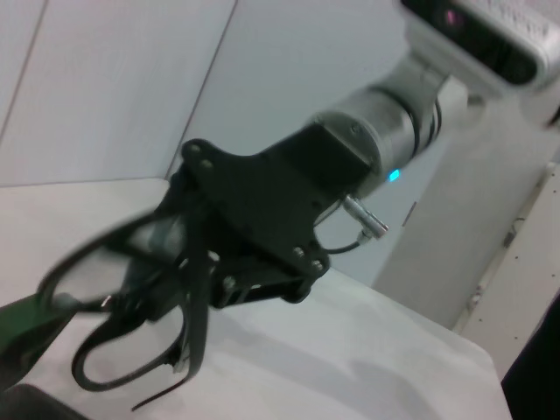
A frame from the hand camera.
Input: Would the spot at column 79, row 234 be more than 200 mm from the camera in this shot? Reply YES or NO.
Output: YES
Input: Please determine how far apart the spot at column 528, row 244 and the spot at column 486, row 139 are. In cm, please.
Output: Close to 37.7 cm.
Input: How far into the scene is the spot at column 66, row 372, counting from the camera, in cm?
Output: It's about 34.3 cm away.
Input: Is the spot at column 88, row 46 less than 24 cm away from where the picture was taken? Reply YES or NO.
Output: NO
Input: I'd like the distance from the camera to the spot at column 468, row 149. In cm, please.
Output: Somewhere near 179.9 cm.
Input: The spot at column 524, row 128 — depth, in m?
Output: I'd say 1.782 m.
